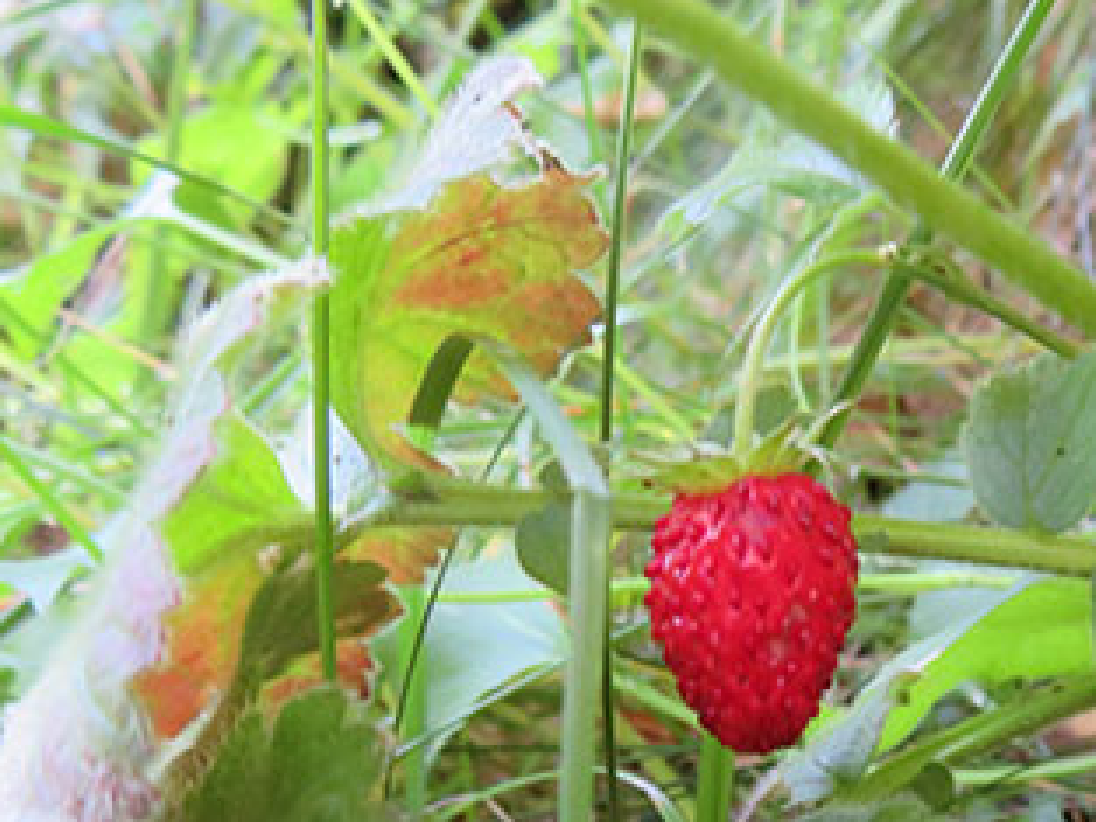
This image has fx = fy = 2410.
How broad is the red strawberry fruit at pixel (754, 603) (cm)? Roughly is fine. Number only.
1
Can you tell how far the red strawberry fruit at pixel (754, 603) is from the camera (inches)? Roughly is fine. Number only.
5
